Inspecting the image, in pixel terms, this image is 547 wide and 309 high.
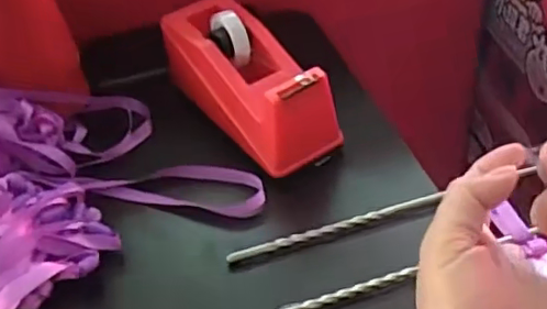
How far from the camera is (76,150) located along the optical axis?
1.646 feet

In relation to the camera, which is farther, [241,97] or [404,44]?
[404,44]

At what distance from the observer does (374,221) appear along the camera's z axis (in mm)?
413

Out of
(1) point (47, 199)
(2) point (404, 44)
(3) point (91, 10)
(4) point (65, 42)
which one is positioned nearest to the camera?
(1) point (47, 199)

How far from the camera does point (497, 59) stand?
733 millimetres

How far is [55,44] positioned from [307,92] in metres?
0.217

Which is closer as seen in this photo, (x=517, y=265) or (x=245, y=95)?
(x=517, y=265)

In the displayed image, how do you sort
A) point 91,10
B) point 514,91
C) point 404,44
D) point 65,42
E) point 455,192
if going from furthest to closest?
point 404,44 → point 91,10 → point 514,91 → point 65,42 → point 455,192

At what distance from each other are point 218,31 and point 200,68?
0.100ft

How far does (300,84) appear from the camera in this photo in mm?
422

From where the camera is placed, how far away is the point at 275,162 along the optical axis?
0.444m

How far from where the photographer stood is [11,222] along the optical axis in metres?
0.401

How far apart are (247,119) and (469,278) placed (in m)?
0.219

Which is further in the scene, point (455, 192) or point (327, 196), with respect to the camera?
point (327, 196)

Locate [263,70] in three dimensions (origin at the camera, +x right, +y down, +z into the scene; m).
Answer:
(-0.008, -0.061, 0.481)

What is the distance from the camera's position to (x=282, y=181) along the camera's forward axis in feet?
1.473

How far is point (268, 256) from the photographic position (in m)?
0.414

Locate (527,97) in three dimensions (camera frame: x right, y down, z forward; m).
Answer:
(0.263, -0.059, 0.671)

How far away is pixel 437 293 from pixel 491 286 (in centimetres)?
2.3

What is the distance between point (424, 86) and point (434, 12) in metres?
0.136

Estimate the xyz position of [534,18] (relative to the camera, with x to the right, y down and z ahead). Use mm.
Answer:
(257, -134, 641)

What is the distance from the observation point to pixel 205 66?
1.545 ft

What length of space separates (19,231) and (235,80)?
170 mm
